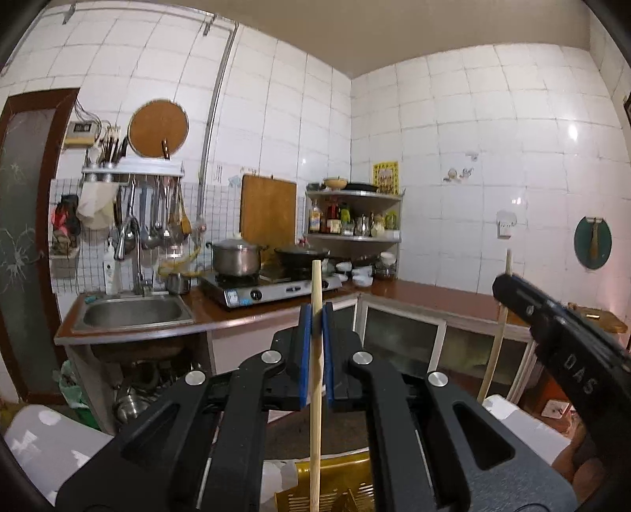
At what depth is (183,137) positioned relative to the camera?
114.2 centimetres

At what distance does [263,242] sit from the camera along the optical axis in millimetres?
1591

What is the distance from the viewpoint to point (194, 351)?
90.4 cm

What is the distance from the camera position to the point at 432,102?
153.3 centimetres

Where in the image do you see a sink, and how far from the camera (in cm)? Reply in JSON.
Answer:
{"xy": [132, 313], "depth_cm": 76.9}

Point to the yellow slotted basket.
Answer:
(335,492)

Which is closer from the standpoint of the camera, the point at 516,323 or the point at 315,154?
the point at 516,323

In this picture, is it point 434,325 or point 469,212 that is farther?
point 469,212

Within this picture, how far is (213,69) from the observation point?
3.863ft

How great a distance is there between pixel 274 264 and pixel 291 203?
0.464 meters

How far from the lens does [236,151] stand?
4.615ft

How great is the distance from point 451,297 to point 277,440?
1286 mm

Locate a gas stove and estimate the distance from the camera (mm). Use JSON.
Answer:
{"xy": [272, 288], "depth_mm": 1097}

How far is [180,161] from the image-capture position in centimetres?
115.1

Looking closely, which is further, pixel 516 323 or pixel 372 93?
pixel 372 93

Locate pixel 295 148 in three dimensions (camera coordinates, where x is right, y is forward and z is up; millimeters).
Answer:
(-154, 1730, 775)

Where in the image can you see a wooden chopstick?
(316, 378)

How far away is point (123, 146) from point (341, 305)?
1503mm

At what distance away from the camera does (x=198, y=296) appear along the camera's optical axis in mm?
1111

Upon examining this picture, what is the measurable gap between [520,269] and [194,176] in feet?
6.921

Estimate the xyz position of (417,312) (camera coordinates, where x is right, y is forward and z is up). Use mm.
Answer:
(525, 1152, -315)
